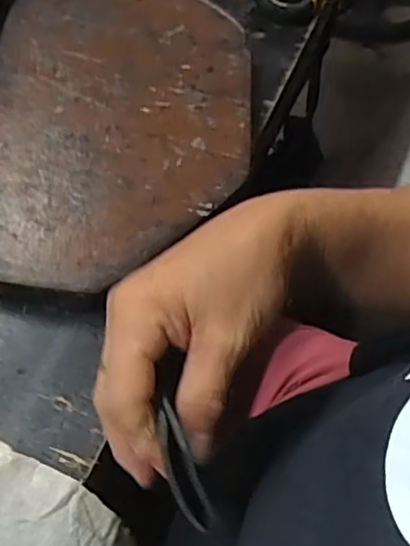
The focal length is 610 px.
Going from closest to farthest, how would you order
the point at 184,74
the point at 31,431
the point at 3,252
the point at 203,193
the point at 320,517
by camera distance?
the point at 320,517
the point at 31,431
the point at 3,252
the point at 203,193
the point at 184,74

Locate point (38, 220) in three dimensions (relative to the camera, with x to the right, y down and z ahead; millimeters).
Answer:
(-99, -30, 366)

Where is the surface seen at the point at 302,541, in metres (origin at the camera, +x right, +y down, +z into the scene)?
(0.041, 0.114, 0.249)

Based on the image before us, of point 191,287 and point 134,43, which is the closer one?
point 191,287

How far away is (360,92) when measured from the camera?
1.662 meters

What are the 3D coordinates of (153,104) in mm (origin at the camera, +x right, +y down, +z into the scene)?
(-35, -108, 426)

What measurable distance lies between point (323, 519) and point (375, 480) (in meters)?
0.032

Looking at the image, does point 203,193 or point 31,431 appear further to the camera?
point 203,193

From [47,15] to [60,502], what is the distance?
34.0cm

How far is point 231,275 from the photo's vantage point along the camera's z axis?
0.267m

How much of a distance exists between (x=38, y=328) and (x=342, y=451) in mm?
186

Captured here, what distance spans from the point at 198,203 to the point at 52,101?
12.3cm

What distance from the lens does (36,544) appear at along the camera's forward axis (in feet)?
0.911

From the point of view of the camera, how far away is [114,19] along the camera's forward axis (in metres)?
0.467

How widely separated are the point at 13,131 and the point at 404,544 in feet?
1.076

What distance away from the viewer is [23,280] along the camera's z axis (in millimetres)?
343

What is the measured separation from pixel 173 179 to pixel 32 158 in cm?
8.8

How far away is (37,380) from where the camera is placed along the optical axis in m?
0.330

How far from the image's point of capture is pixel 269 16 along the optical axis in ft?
1.671

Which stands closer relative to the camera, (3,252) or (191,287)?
(191,287)

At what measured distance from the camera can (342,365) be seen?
471mm

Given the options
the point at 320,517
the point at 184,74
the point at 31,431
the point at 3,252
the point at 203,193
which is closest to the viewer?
the point at 320,517

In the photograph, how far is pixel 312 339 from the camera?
504 mm
